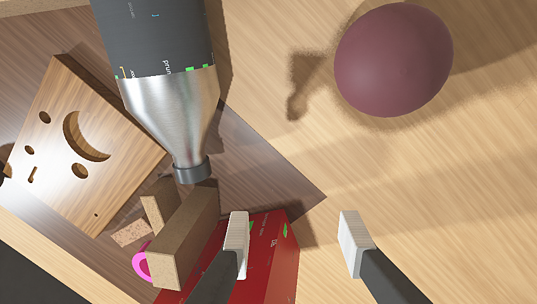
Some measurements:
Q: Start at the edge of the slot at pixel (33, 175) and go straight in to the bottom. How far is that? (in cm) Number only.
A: 0.3
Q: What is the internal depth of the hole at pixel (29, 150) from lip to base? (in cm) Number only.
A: 0.5
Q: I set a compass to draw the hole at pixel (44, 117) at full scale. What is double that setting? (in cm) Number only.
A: 1.3
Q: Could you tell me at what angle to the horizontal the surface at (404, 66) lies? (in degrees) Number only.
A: 7
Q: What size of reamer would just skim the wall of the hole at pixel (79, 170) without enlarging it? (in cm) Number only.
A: 1.9
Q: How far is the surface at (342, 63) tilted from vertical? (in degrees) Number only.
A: 28
